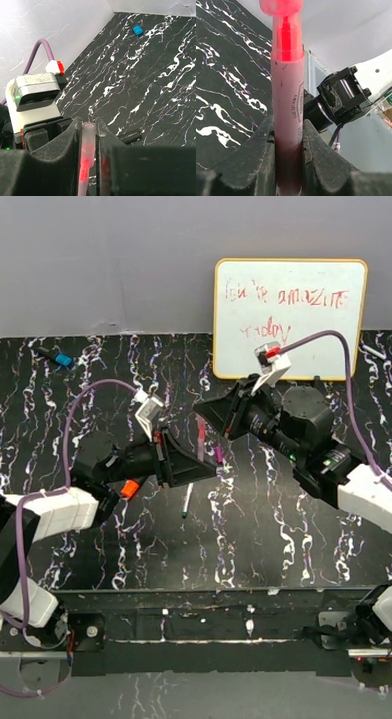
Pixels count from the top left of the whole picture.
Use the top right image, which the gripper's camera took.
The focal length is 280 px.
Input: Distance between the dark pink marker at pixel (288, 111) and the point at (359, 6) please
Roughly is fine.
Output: approx 663 mm
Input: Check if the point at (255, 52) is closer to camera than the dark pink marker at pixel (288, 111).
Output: No.
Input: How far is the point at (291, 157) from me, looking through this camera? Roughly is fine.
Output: 111 mm or so.
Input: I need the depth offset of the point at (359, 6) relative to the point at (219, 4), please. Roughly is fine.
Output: The point at (359, 6) is 115 mm farther back.
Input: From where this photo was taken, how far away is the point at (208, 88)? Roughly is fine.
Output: It's roughly 426 mm from the lens.
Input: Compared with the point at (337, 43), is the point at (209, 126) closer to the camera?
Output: Yes.
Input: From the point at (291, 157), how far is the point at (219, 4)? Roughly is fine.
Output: Approximately 544 mm.
